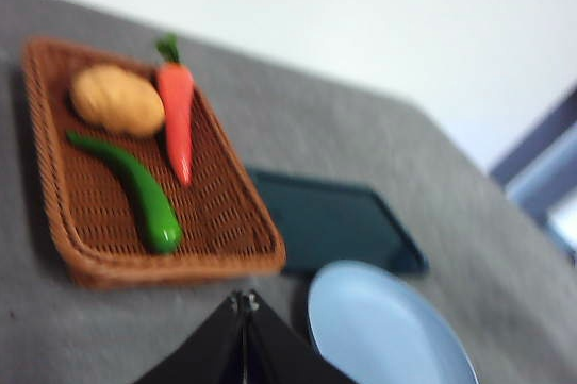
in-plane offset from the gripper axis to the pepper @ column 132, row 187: 9.9 cm to the left, 6.1 cm down.
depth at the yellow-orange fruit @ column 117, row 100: 46.7 cm.
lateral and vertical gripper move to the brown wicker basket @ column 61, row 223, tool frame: 12.2 cm to the left, 5.0 cm down.
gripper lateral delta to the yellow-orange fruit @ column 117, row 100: 12.2 cm to the left.
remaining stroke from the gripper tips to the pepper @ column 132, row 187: 29.4 cm.
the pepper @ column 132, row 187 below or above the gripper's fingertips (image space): Above.
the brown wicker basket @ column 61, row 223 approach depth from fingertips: 18.4 cm.
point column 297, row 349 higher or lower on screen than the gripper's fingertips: Lower.
